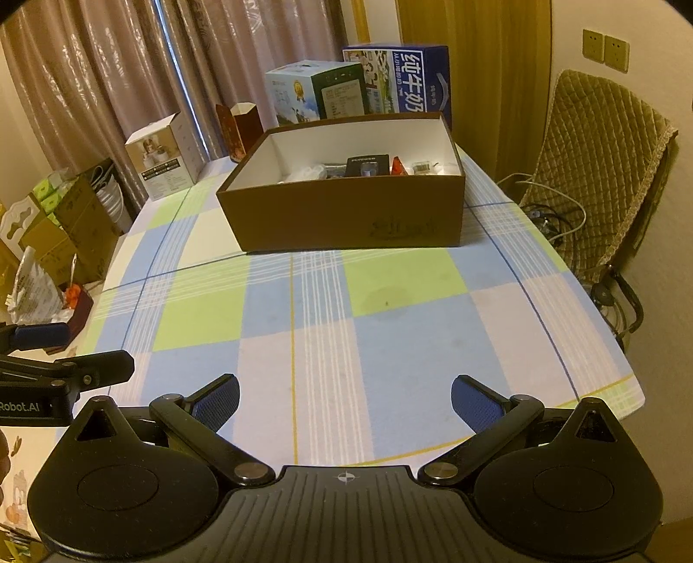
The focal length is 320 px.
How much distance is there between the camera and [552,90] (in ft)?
2.348

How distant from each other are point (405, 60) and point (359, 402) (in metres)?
0.680

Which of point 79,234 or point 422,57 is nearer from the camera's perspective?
point 422,57

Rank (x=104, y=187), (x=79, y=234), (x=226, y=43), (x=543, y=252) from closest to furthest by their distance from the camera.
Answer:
(x=543, y=252)
(x=79, y=234)
(x=226, y=43)
(x=104, y=187)

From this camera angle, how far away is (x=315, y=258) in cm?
47.4

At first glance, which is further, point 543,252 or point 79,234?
point 79,234

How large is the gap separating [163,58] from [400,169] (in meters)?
1.408

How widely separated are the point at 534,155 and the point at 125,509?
4.133 ft

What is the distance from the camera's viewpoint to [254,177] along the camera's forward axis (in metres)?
0.525

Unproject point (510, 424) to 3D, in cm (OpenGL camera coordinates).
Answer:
(4.3, -3.2, -7.2)

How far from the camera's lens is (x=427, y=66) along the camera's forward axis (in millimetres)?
537

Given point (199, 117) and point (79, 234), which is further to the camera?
point (199, 117)

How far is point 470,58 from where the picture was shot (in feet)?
2.159

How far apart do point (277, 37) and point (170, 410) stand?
1.637 meters

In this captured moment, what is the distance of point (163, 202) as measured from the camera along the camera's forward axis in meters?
0.701

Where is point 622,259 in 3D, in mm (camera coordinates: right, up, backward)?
(766, 111, -648)

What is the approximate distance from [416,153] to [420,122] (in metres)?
0.067

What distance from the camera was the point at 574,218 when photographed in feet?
2.491

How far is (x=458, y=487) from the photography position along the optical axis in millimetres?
54

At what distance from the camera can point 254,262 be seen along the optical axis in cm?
49.3

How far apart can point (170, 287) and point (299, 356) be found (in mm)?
287

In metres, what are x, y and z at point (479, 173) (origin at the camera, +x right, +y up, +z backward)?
(0.260, 0.246, -0.560)

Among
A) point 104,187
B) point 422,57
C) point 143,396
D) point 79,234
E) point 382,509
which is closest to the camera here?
point 382,509
